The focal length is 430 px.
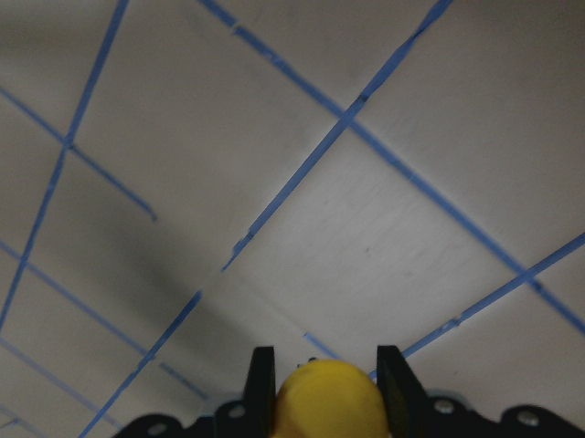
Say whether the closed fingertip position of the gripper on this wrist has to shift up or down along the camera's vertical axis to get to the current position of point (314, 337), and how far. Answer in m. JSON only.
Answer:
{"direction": "down", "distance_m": 0.096}

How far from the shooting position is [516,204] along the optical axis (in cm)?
39.8

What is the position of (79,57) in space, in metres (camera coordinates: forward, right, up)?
(0.451, -0.228, 0.172)

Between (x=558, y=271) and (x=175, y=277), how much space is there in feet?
1.465

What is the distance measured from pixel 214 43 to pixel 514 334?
43.8cm

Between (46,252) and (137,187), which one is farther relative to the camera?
(46,252)

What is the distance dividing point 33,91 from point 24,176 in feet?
0.418

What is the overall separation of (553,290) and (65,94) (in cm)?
56.5

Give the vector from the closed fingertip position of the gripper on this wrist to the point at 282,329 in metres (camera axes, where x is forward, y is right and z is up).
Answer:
(0.402, -0.027, -0.089)

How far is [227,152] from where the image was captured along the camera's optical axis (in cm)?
45.7

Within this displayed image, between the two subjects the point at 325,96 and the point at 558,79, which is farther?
the point at 325,96

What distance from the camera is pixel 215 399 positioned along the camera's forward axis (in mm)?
668

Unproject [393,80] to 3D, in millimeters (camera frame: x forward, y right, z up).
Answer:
(375, 87, 122)

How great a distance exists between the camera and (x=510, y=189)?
1.288 ft

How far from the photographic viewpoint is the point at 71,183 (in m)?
0.541

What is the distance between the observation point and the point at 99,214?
55.5 cm

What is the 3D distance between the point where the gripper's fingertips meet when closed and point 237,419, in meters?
0.059

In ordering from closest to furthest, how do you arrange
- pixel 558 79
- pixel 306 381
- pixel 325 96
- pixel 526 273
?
pixel 306 381 → pixel 558 79 → pixel 325 96 → pixel 526 273

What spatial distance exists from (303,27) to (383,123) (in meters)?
0.111

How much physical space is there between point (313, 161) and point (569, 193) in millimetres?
237

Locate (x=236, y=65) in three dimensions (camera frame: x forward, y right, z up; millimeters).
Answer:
(407, -56, 148)

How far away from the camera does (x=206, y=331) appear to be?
1.986 ft

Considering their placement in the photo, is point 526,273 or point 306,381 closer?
point 306,381

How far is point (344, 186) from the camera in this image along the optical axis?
0.438 m

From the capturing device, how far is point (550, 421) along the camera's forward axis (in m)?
0.102

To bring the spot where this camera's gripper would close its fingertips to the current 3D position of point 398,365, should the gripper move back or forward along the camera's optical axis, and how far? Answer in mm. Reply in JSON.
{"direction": "back", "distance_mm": 21}

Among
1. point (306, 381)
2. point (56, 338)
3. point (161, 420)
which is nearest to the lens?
point (161, 420)
